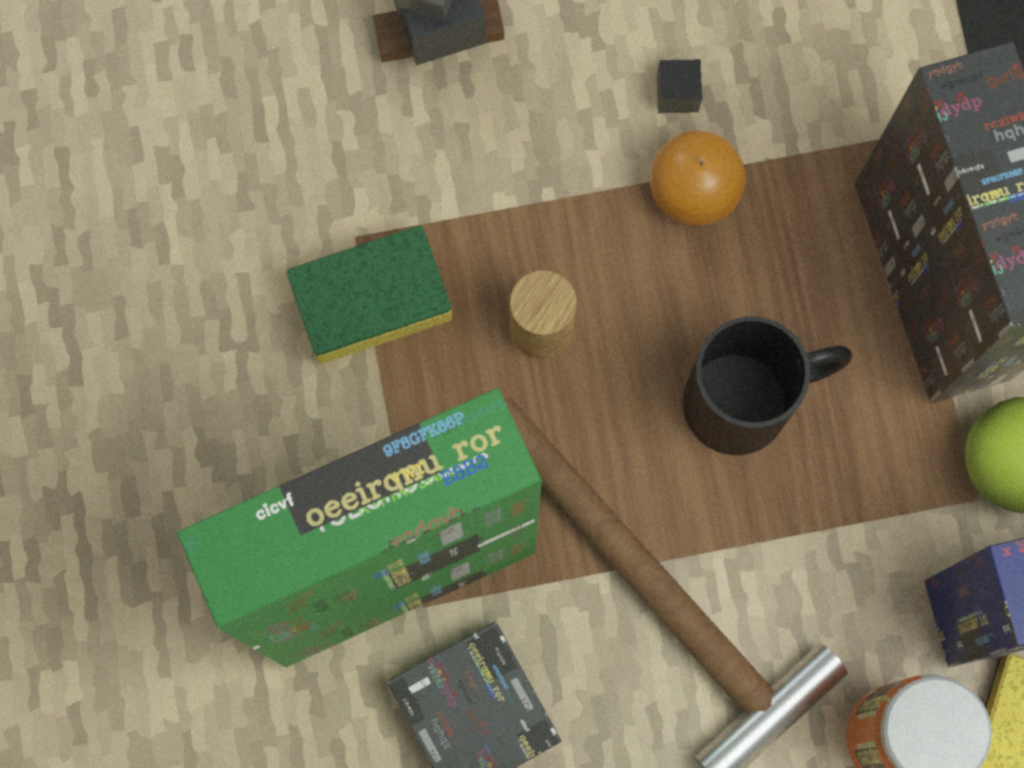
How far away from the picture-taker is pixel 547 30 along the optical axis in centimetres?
137.9

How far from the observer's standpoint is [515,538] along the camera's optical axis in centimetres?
117.9

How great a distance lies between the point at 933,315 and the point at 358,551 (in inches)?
17.78

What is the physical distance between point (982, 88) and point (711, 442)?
0.299 metres

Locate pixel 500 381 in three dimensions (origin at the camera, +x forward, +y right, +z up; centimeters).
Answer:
(132.5, -0.8, 0.2)

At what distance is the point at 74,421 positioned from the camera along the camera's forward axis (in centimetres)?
132.1

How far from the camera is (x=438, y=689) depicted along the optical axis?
1.257 meters

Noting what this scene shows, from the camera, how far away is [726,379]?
4.335ft

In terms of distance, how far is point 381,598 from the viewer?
116.5cm

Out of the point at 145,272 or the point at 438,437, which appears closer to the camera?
the point at 438,437

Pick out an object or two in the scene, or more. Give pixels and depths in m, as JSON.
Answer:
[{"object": "sponge", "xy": [370, 294], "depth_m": 1.305}, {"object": "hammer", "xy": [686, 617], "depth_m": 1.267}]

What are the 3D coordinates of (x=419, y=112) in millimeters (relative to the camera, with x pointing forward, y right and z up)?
(1366, -64, 189)

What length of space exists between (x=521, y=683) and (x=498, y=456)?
0.979ft

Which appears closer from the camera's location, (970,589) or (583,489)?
(970,589)

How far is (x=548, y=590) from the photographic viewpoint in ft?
4.257

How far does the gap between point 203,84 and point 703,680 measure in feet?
1.752

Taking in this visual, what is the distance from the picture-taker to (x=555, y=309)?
4.136 feet

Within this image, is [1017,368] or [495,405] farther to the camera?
[1017,368]
